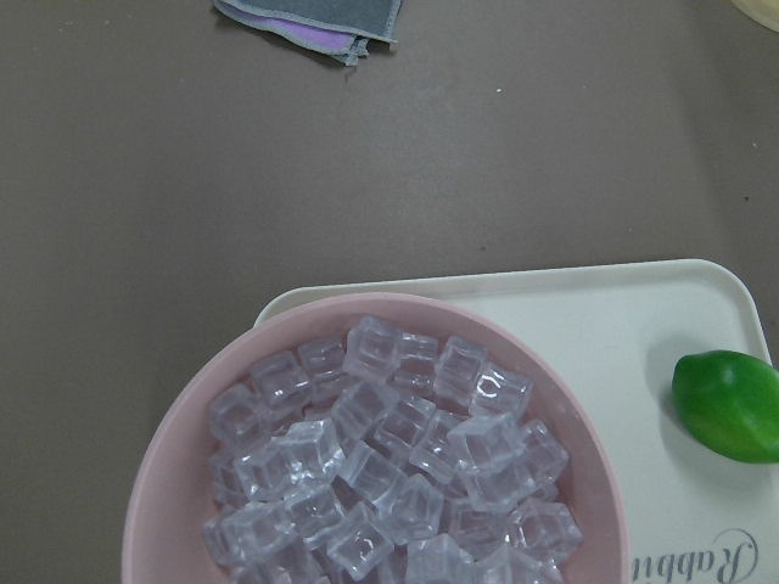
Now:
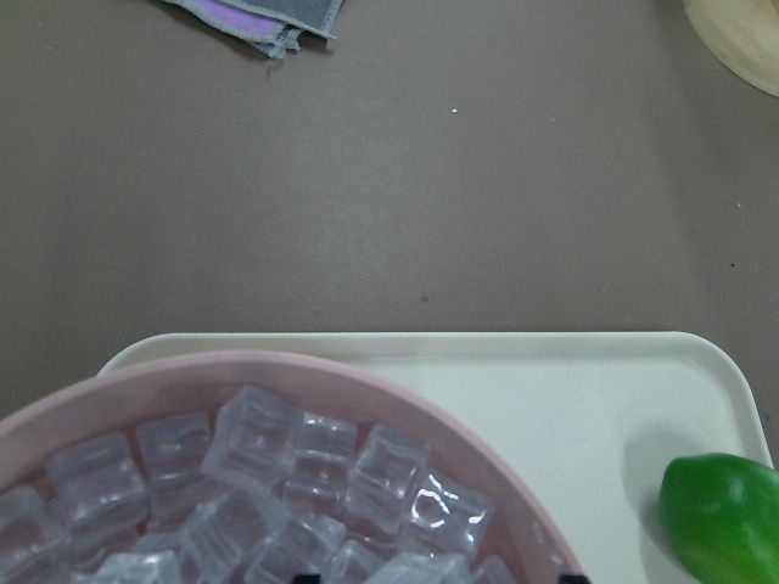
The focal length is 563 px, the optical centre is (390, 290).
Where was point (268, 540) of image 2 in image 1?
[386, 413]
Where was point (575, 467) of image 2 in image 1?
[606, 368]
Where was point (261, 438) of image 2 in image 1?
[376, 349]
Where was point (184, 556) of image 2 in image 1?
[336, 423]
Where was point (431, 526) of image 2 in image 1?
[490, 396]
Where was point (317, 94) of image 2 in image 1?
[385, 91]
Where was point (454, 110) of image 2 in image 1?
[499, 90]
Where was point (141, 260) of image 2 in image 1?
[272, 237]
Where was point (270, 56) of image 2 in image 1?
[346, 64]
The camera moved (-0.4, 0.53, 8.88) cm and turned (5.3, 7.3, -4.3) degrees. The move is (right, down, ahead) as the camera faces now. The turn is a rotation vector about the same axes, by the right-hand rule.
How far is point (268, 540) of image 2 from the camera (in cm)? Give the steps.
Same point in image 1: (386, 413)
Lens distortion: small
Without the rotation = (386, 413) rotated by (-5.3, -7.3, 4.3) degrees = (301, 467)
Shift in y = 467 - 540 = -73 px
Pixels from centre = 467 - 290 = 177 px
Depth = (focal length * move down - pixels from centre * move ahead) / shift = (563 * 0.53 - 177 * 8.88) / (-73) = (298.39 - 1571.76) / (-73) = -1273.37 / (-73) = 17.4 cm
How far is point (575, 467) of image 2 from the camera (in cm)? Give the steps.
Same point in image 1: (606, 368)
Lens distortion: small
Without the rotation = (606, 368) rotated by (-5.3, -7.3, 4.3) degrees = (522, 431)
Shift in x = 522 - 575 = -53 px
Pixels from centre = 522 - 390 = 132 px
Depth = (focal length * move right - pixels from centre * move ahead) / shift = (563 * (-0.4) - 132 * 8.88) / (-53) = (-225.2 - 1172.16) / (-53) = -1397.36 / (-53) = 26.4 cm
